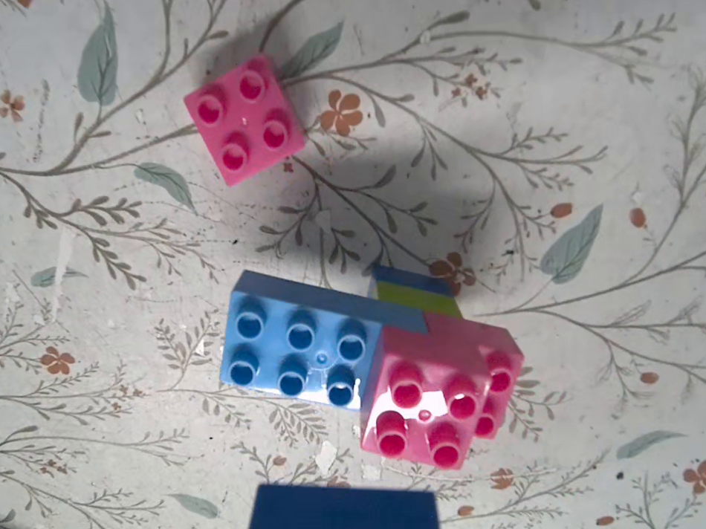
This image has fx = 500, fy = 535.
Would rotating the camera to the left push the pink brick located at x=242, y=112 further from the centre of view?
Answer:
No
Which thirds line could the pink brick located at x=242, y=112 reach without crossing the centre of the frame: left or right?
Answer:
Left
